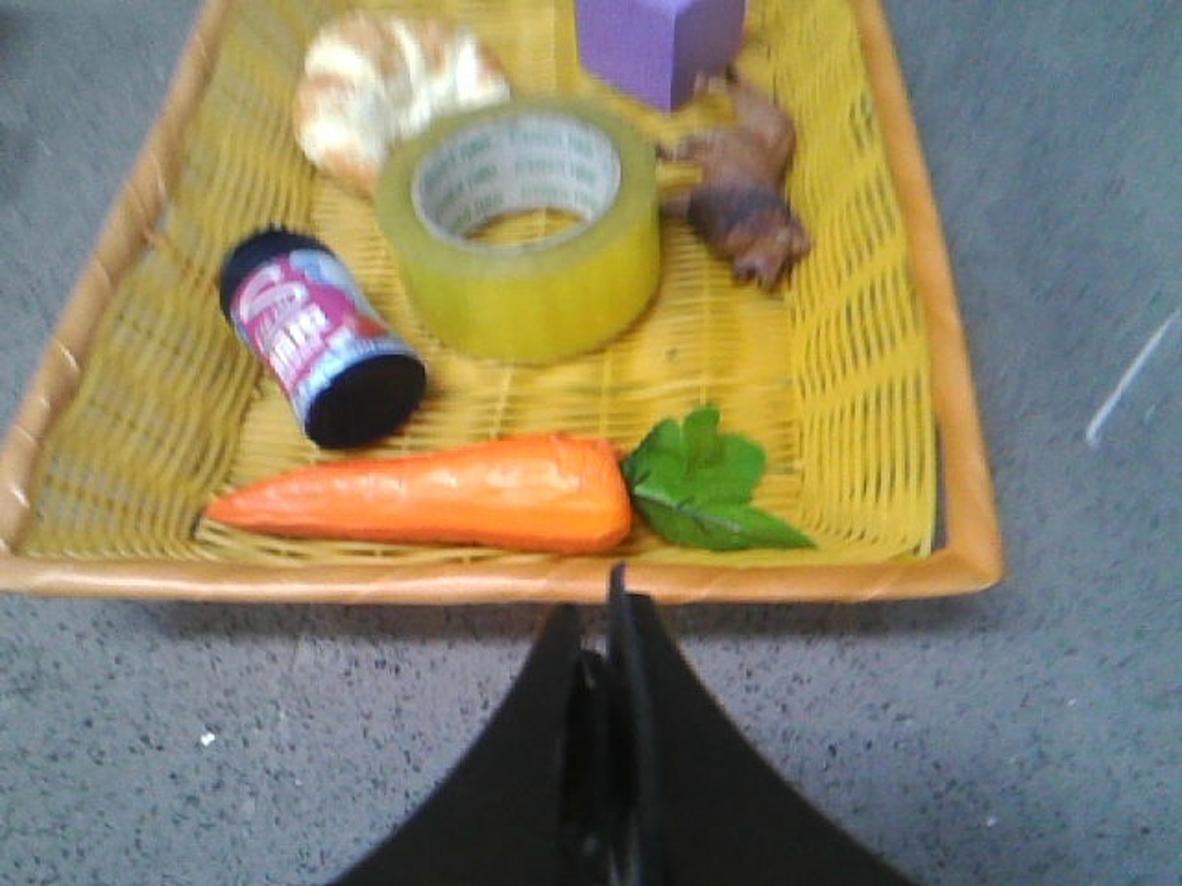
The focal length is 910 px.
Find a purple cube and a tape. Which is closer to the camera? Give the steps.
Purple cube: pixel (647, 47), depth ≈ 41.7 cm
Tape: pixel (543, 299), depth ≈ 33.1 cm
Compare the depths: 33.1 < 41.7
Closer: tape
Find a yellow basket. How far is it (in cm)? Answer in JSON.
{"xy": [150, 414], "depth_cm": 31.2}
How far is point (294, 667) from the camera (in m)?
0.301
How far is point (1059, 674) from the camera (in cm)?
29.6
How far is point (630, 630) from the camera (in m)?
0.102
